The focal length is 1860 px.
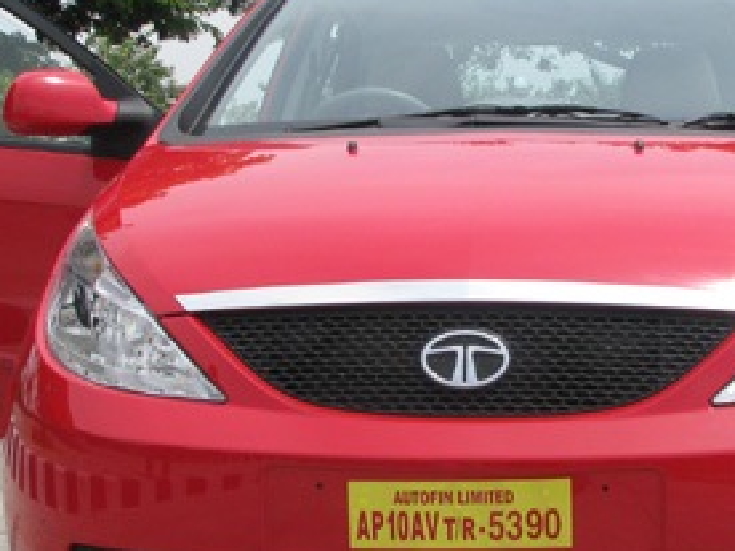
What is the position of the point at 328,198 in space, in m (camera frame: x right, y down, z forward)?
(-0.06, -0.13, 3.09)

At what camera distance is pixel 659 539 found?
2.66m

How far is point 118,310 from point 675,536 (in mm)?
947

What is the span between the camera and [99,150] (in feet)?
13.6

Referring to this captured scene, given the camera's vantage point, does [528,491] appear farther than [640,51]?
No

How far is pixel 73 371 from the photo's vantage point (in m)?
2.98

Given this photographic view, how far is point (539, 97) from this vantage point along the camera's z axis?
3.77 meters

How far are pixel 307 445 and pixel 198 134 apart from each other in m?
1.18

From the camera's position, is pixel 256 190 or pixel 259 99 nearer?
pixel 256 190

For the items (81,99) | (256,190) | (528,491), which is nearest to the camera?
(528,491)

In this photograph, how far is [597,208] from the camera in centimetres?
295

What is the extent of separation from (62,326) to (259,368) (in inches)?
17.1

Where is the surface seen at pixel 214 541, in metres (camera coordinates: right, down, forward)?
(-0.22, 0.39, 2.77)

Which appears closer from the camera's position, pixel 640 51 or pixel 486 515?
pixel 486 515

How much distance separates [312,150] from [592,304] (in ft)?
2.76

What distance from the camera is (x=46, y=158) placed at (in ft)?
13.8

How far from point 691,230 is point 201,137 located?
3.90 feet

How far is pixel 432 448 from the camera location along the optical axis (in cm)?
267

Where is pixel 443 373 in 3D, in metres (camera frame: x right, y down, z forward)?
(0.11, 0.14, 2.74)

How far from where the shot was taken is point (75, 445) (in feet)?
9.47

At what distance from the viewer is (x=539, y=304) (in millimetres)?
2760

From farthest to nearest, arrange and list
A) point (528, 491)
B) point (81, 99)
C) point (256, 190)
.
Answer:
point (81, 99)
point (256, 190)
point (528, 491)

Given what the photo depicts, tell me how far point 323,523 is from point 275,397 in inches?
8.0
